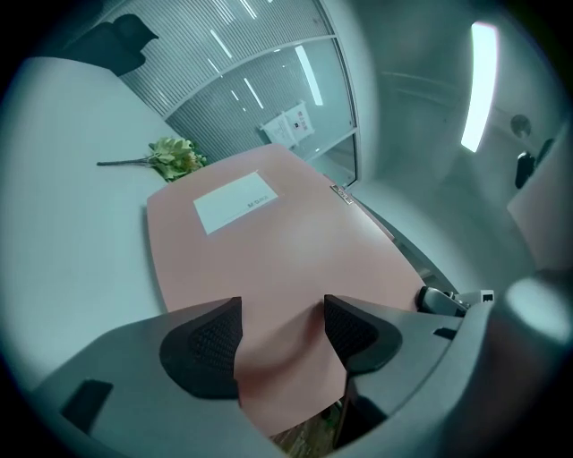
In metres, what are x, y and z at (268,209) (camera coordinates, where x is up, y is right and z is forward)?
(0.020, -0.015, 0.123)

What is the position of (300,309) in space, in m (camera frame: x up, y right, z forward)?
(-0.060, 0.012, 0.093)

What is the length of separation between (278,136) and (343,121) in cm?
87.7

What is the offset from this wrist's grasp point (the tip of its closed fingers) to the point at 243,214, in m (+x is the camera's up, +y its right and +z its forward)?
(0.069, -0.046, 0.011)

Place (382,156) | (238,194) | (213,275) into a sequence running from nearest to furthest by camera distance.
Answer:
(213,275)
(238,194)
(382,156)

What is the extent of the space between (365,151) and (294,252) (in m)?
2.380

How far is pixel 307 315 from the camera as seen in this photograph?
0.300 ft

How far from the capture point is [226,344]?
2.53 inches

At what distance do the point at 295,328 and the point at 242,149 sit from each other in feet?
4.338

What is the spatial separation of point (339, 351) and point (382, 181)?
291.5 cm

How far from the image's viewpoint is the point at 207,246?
109mm

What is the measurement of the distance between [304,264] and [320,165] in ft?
7.750

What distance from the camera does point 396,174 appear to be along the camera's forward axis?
2.051 meters

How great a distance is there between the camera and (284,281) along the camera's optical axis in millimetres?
100

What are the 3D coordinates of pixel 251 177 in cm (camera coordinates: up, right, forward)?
(5.8, -3.6, 13.8)

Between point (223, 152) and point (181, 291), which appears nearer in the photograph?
point (181, 291)

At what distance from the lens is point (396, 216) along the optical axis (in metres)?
1.778

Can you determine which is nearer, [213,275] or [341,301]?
[341,301]

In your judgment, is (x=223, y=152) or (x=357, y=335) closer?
(x=357, y=335)

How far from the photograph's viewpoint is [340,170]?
2.141m

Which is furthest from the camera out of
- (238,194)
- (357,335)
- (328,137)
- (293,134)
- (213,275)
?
(328,137)

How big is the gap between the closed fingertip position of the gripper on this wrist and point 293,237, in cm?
4.8

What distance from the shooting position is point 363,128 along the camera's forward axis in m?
1.424

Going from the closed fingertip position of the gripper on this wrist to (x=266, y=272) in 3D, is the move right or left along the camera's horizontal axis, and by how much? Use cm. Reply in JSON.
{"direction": "left", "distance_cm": 2.2}

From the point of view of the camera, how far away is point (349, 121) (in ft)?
4.271

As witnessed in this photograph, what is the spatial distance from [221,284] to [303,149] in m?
1.561

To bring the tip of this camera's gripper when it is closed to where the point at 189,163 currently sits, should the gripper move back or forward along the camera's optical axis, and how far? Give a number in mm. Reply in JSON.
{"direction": "forward", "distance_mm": 191}
